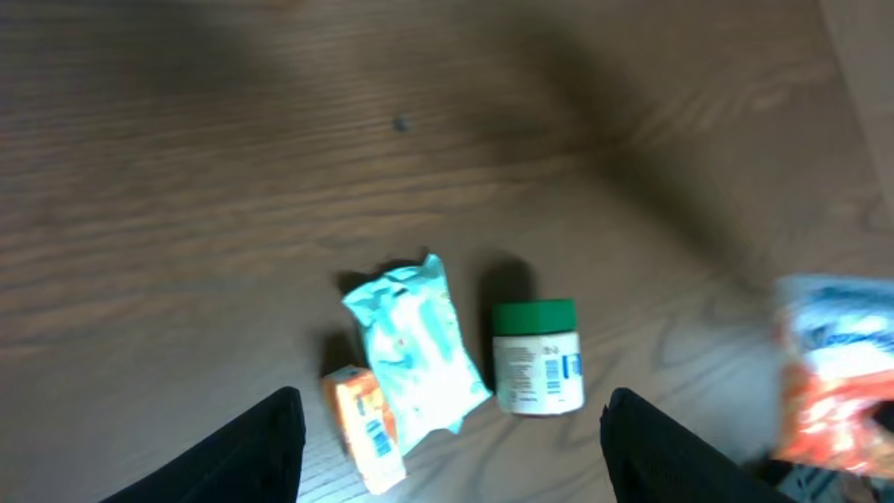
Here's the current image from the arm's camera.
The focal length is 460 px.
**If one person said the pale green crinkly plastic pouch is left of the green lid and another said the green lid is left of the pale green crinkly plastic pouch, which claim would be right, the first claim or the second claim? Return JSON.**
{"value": "the first claim"}

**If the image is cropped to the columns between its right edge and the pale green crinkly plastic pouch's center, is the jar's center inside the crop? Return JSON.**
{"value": "yes"}

